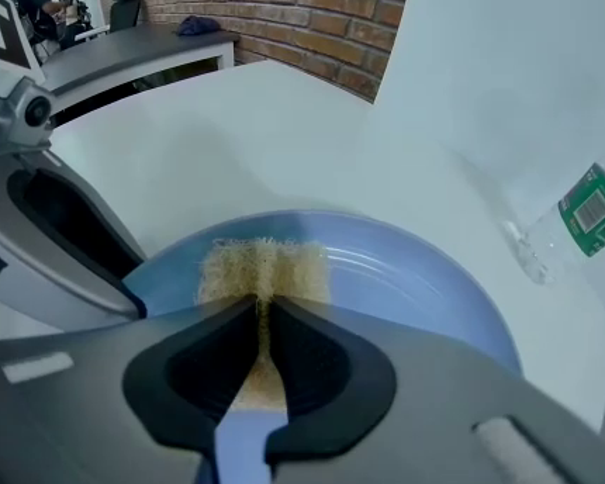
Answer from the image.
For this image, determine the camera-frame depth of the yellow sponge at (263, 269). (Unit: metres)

Maybe 0.125 metres.

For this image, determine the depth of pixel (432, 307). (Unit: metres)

Maybe 0.133 metres.

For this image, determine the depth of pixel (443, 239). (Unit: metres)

Maybe 0.187 metres.

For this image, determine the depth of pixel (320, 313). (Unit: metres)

Maybe 0.094 metres.

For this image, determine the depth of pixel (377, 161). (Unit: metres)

Maybe 0.225 metres.

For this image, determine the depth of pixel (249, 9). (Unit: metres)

Maybe 0.423 metres.

